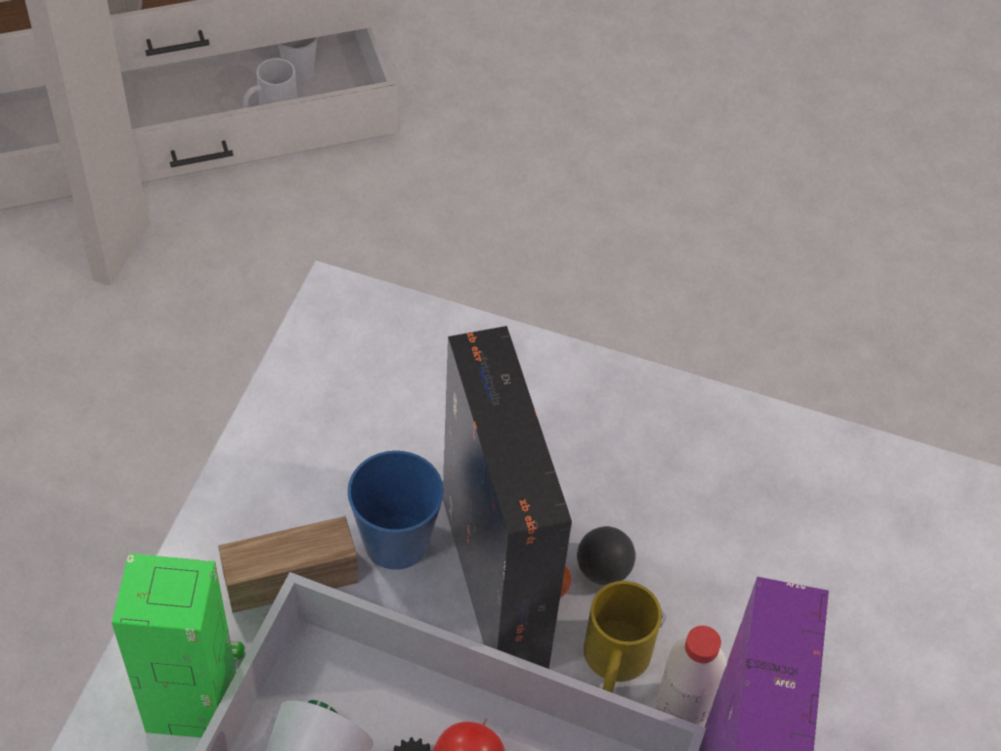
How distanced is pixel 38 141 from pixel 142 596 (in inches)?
71.91

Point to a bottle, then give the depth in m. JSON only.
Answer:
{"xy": [692, 676], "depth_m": 1.453}

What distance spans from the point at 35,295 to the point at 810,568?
1.62 m

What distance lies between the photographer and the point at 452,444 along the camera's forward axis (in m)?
1.54

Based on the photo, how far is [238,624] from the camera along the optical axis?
1.58 metres

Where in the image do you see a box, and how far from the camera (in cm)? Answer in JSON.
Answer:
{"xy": [174, 641], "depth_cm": 135.5}

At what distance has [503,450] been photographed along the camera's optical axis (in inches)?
54.40

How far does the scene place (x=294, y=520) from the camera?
64.82 inches

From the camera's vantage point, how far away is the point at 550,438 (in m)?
1.72

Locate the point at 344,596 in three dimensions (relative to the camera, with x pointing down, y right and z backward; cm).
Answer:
(20.1, -14.2, -151.6)

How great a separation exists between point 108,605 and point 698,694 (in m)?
1.25

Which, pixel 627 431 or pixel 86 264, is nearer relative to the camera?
pixel 627 431

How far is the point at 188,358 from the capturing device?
2737 millimetres

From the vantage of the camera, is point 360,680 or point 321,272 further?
point 321,272

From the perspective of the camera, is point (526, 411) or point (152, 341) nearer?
point (526, 411)

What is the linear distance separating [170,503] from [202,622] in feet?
4.15

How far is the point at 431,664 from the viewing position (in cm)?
154.6

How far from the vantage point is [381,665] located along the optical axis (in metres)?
1.56

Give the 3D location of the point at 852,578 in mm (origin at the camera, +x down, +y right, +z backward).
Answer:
(199, 346, -1637)
